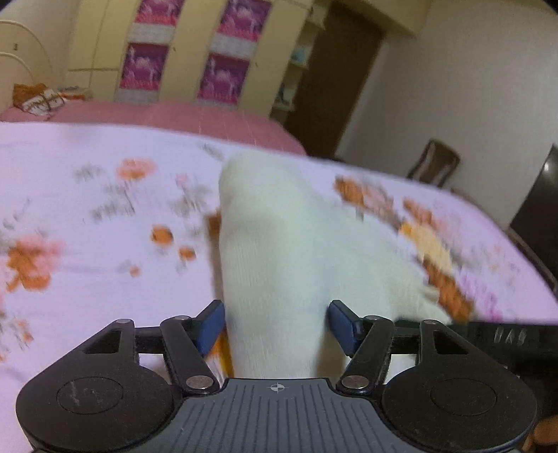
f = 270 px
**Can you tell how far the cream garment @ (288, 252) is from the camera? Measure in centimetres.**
roughly 15.6 cm

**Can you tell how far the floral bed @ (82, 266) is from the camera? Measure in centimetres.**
roughly 16.4 cm

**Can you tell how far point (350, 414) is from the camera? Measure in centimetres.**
roughly 4.7 cm

